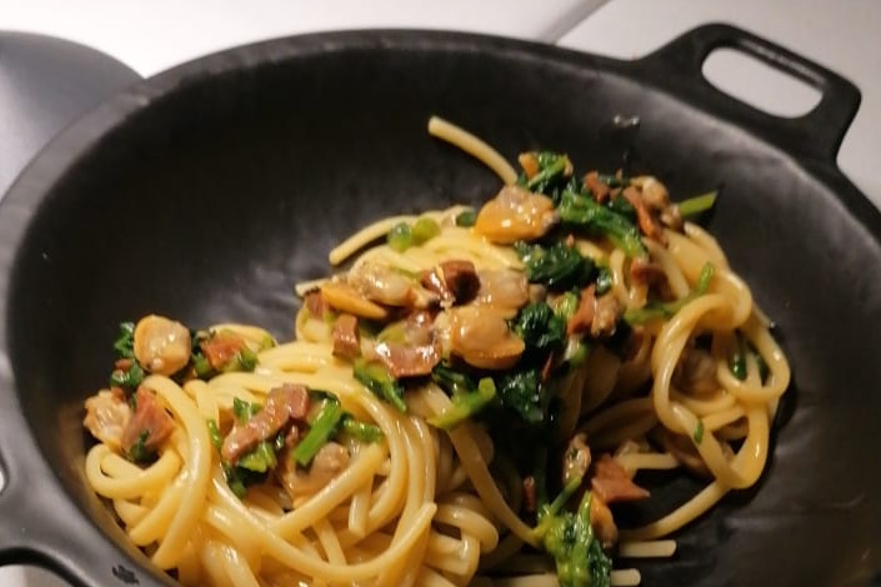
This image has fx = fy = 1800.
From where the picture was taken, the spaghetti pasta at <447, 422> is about 47 cm away.
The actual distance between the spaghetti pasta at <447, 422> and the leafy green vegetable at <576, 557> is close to 5 cm.
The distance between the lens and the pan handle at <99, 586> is 38 cm.
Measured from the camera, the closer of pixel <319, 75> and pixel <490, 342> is pixel <490, 342>.
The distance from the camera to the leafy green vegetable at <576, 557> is 48 cm.
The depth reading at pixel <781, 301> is 54 cm.
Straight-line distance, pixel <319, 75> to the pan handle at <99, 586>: 22 cm.
